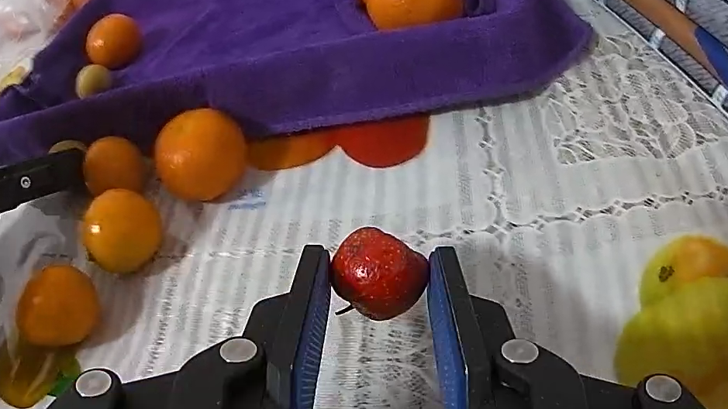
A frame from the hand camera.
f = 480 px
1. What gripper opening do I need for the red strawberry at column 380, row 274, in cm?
2.4 centimetres
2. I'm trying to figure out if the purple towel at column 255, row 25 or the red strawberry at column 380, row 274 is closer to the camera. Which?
the red strawberry
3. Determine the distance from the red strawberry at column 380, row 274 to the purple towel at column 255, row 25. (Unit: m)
0.219 metres
